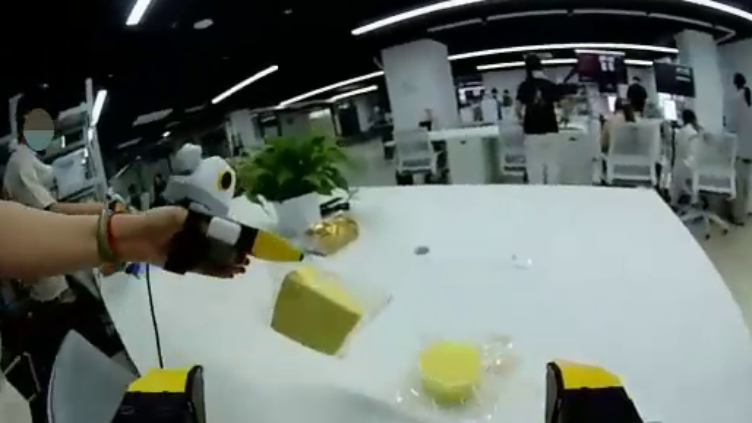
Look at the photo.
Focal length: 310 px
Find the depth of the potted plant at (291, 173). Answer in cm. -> approx. 88.4 cm
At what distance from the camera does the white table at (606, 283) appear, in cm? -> approx. 43.0 cm
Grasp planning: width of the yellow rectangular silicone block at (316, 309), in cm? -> approx. 8.2 cm
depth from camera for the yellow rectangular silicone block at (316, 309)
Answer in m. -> approx. 0.290 m
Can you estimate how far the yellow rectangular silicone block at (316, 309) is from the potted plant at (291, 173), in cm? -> approx. 67.2 cm
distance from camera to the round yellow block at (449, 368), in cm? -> approx. 32.4 cm
